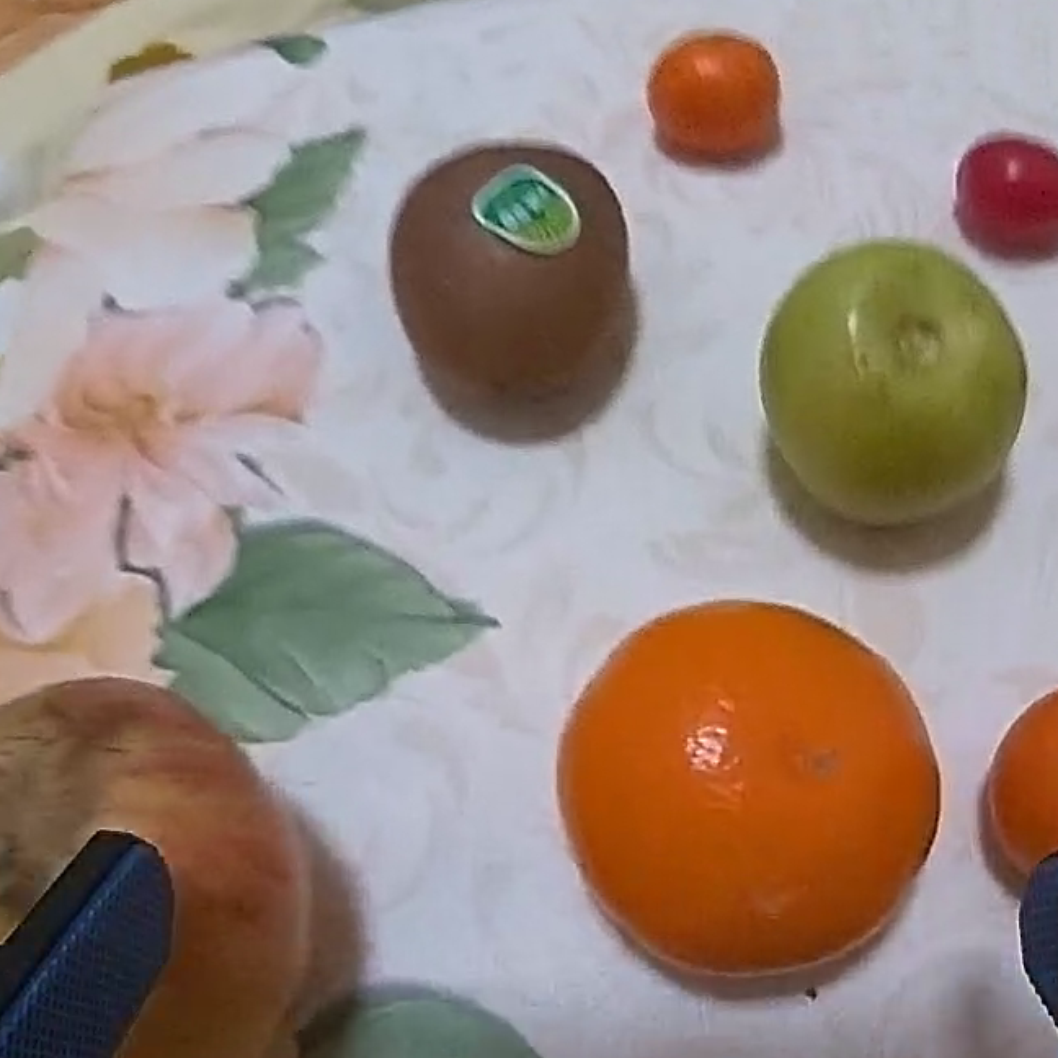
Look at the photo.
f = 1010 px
Would you say the kiwi at column 513, row 294 is wider than 6 centimeters? Reply YES or NO.
Answer: NO
I need the width of the big orange at column 750, row 784. No need to be exact. Reply in plain English.
Answer: About 6 centimeters across.
For the log: distance between the kiwi at column 513, row 294 and the big orange at column 750, row 784? No need to be exact. Reply in plain English.
Answer: It's about 11 centimeters.
Depth comparison between the kiwi at column 513, row 294 and the big orange at column 750, row 784: which is farther? Reply in plain English.
Answer: It's the kiwi.
